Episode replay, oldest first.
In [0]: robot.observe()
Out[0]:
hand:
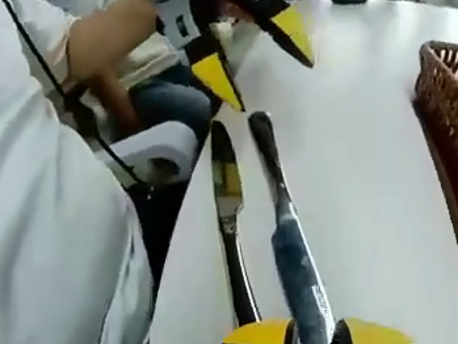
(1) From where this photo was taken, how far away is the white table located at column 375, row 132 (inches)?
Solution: The depth is 7.5 inches.
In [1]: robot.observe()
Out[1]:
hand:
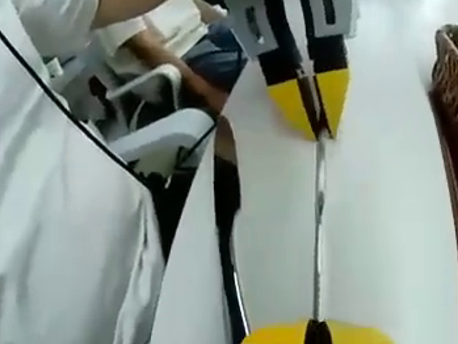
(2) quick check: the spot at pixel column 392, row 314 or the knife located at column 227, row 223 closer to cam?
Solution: The spot at pixel column 392, row 314, I think.
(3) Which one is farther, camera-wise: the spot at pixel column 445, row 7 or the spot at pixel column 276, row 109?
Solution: The spot at pixel column 445, row 7 is further.
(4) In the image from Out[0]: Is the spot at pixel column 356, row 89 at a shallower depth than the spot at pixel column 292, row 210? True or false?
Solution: False
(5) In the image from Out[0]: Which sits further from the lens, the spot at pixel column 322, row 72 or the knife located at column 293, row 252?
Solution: My answer is the spot at pixel column 322, row 72.
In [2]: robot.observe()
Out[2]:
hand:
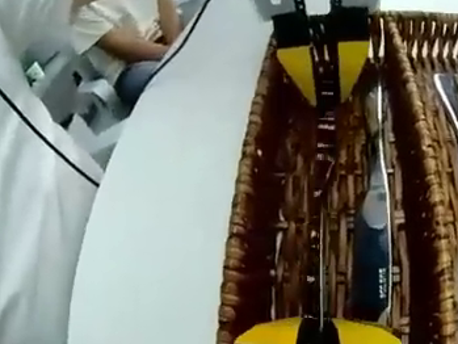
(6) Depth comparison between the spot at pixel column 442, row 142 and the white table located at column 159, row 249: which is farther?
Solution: I think the white table located at column 159, row 249.
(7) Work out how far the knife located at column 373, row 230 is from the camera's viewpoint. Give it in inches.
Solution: Roughly 4.9 inches.
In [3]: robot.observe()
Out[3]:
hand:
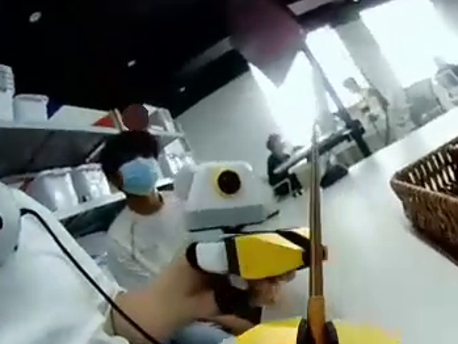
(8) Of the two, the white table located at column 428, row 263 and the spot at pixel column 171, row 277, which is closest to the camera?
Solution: The white table located at column 428, row 263 sits closer.
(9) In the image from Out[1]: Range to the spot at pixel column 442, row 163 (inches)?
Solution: It's about 5.4 inches away.
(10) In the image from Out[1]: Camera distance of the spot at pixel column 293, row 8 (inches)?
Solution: Maybe 16.1 inches.
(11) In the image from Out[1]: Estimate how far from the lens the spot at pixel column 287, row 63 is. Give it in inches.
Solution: 6.5 inches, roughly.
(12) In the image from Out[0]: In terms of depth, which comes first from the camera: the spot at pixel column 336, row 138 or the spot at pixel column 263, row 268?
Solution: Closer: the spot at pixel column 263, row 268
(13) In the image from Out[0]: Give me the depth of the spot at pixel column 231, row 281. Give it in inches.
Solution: Depth: 5.5 inches.
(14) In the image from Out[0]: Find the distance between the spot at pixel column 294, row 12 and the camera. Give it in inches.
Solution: That's 6.9 inches.
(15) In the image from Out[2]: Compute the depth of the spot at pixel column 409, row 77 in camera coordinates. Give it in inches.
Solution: It's roughly 4.8 inches from the lens.
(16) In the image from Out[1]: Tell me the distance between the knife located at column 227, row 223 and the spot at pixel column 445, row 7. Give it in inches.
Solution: Close to 18.5 inches.
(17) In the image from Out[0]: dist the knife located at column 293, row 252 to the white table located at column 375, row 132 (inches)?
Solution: roughly 4.7 inches
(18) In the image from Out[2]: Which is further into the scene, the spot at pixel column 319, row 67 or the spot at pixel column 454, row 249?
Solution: The spot at pixel column 319, row 67, by depth.
